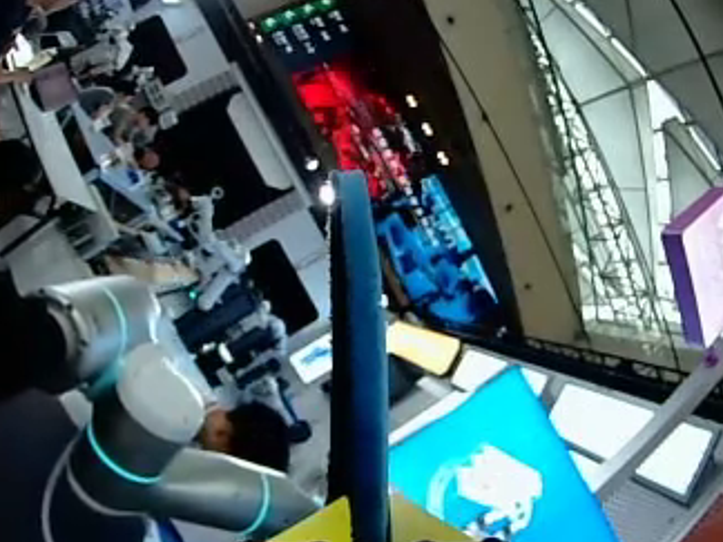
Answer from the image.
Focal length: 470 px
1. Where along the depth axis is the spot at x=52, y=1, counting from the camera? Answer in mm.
Somewhere near 1283 millimetres.
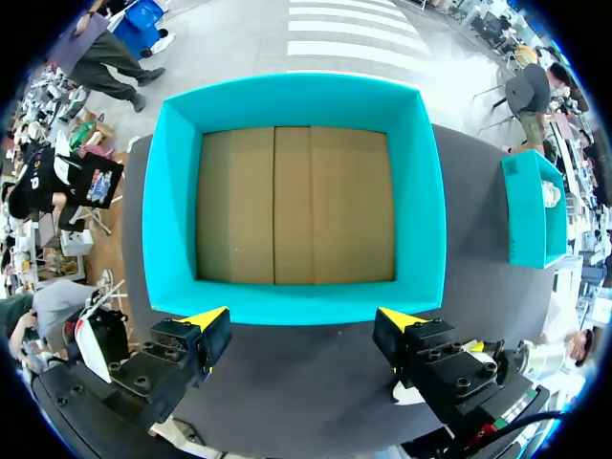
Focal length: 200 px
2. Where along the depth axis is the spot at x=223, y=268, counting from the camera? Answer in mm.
Somewhere near 331 millimetres.
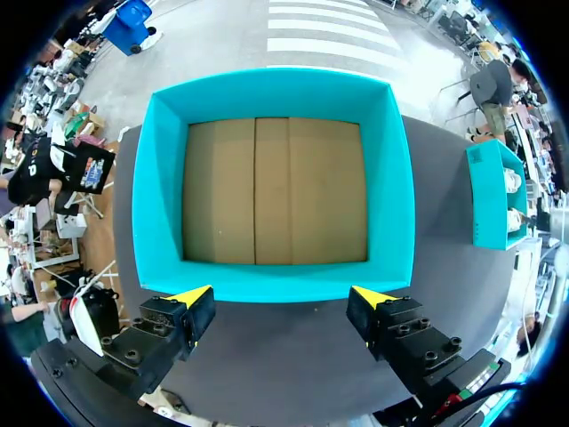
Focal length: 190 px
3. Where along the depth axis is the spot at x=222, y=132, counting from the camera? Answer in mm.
Somewhere near 329 millimetres.
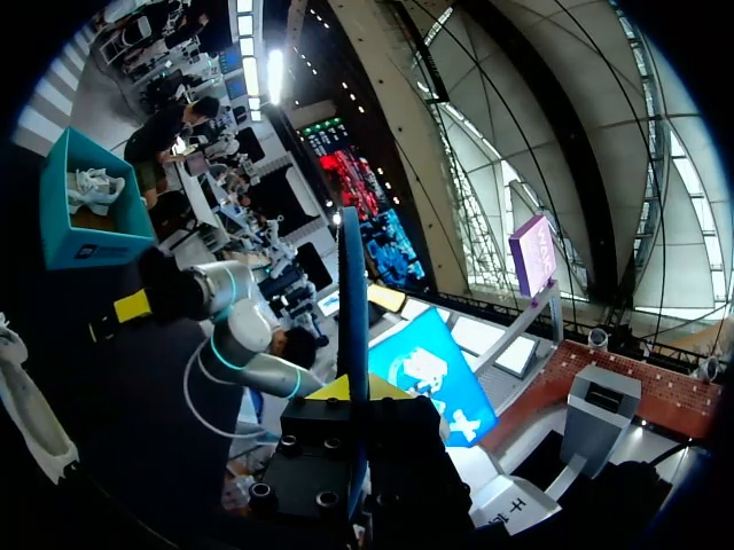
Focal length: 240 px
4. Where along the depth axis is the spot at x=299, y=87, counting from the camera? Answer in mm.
Somewhere near 5099 millimetres.
